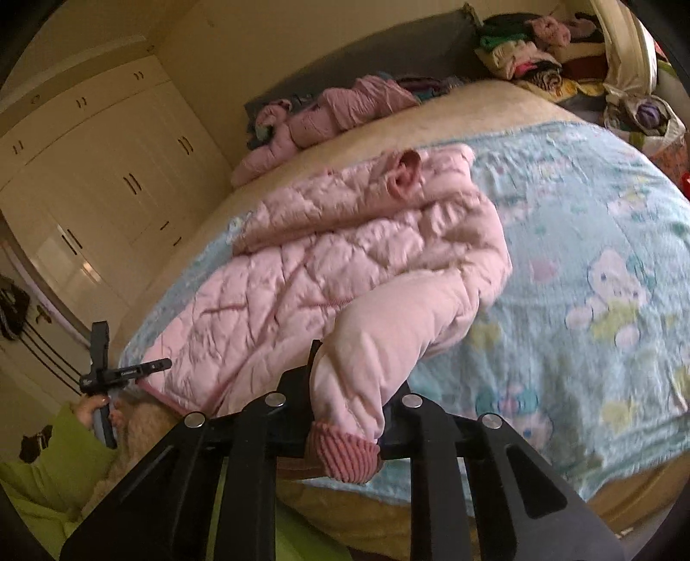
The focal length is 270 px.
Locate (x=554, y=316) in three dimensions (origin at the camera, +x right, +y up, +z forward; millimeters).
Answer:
(186, -28, 178)

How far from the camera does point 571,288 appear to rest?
181mm

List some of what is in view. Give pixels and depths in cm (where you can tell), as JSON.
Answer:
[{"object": "pink quilted puffer jacket", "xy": [345, 259], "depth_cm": 32.9}, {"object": "darker pink ribbed knit cuff", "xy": [345, 453], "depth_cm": 6.2}, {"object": "green fleecy sleeve", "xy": [48, 466]}, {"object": "grey headboard", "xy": [367, 69], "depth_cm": 151.6}]

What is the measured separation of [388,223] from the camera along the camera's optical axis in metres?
0.357

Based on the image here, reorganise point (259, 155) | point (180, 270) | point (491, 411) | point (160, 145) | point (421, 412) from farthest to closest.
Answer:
point (160, 145) > point (259, 155) > point (180, 270) > point (491, 411) > point (421, 412)

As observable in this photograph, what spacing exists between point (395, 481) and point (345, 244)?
0.953 feet

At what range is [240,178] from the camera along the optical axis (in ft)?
5.335

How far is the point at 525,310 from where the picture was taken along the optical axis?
19.9 cm

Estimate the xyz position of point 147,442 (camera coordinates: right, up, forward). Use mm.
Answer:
(-293, -237, 260)

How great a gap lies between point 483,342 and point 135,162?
2.833 m

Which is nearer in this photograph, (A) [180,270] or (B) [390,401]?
(B) [390,401]

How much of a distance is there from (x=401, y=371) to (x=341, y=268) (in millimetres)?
241

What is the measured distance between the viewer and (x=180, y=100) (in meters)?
2.043

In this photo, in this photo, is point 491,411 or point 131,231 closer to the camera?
point 491,411

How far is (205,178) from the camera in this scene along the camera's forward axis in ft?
7.923

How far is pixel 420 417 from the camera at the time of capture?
69mm

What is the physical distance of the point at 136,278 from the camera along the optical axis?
5.799 feet

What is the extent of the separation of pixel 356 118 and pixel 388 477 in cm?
154.1
